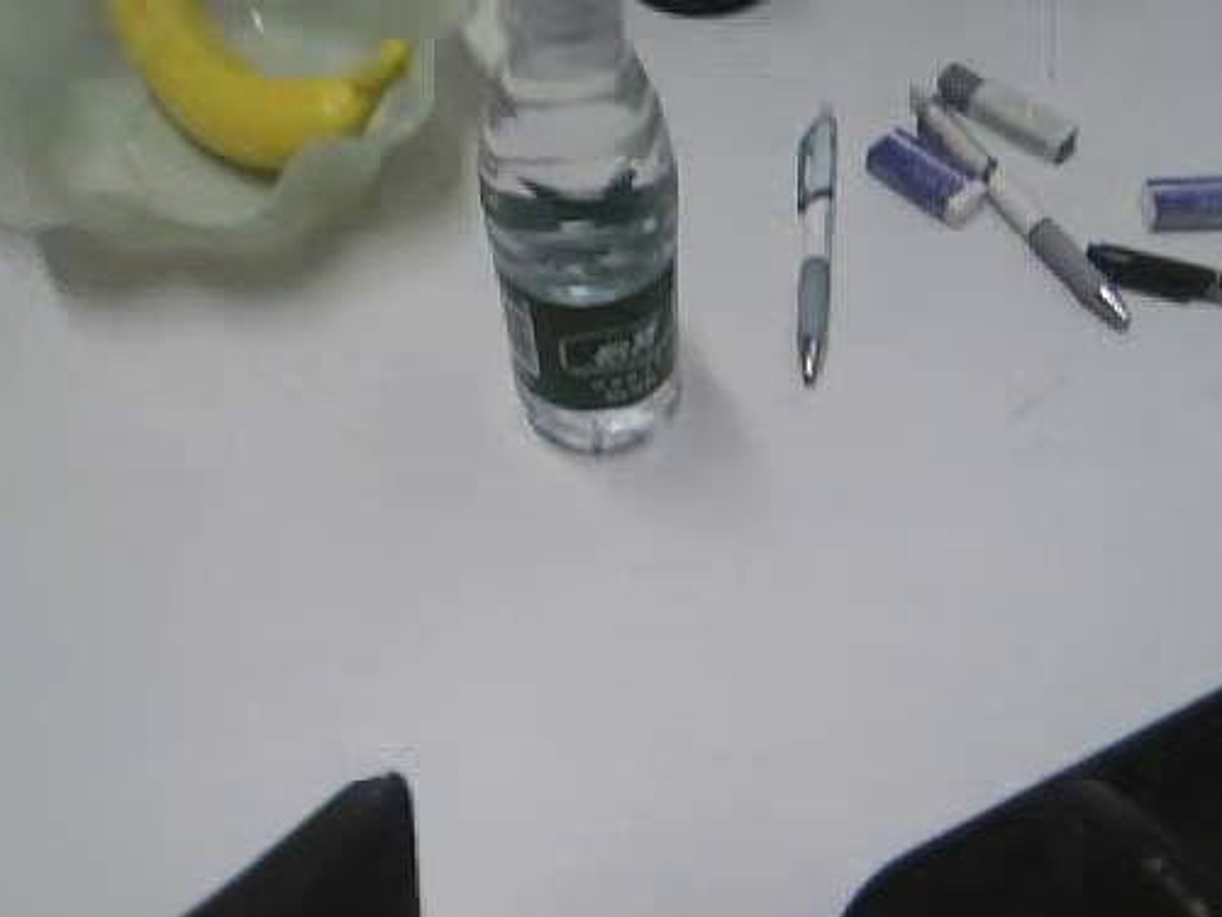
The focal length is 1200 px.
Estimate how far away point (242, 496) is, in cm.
40.3
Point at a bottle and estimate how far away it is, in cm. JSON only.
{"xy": [576, 145], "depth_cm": 31.9}
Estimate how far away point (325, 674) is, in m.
0.37
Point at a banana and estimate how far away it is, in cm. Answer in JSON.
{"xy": [245, 115], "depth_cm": 46.6}
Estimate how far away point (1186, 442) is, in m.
0.42
